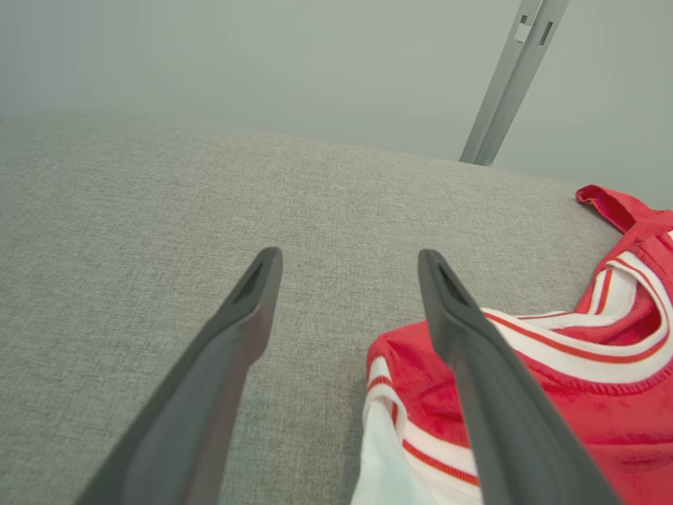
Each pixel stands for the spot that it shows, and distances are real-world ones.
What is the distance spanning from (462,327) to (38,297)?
0.666 feet

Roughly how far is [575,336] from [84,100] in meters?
0.845

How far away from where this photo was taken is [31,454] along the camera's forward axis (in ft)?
0.406

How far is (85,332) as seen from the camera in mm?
160

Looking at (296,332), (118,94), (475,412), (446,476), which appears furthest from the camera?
(118,94)

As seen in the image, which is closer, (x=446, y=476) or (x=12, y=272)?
(x=446, y=476)

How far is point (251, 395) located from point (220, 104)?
0.626 m

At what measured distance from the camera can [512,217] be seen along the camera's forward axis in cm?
28.9

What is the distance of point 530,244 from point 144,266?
26.8cm

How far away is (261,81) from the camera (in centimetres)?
60.9

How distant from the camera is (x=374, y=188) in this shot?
291 mm

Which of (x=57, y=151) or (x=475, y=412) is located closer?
(x=475, y=412)

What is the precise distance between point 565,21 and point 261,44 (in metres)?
0.505

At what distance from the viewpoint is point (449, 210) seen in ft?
0.924

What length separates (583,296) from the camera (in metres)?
0.218

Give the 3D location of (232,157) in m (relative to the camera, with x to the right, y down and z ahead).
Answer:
(-0.093, -0.085, 0.302)

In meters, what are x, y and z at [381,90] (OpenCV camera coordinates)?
(0.082, -0.296, 0.610)

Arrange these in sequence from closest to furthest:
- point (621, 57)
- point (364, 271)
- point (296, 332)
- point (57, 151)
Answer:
point (296, 332) < point (364, 271) < point (57, 151) < point (621, 57)

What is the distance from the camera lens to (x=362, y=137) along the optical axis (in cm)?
66.9

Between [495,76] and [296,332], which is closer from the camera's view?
[296,332]

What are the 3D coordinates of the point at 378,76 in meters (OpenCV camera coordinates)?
(0.075, -0.313, 0.596)

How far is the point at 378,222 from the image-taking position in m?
0.253

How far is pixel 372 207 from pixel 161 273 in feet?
0.510
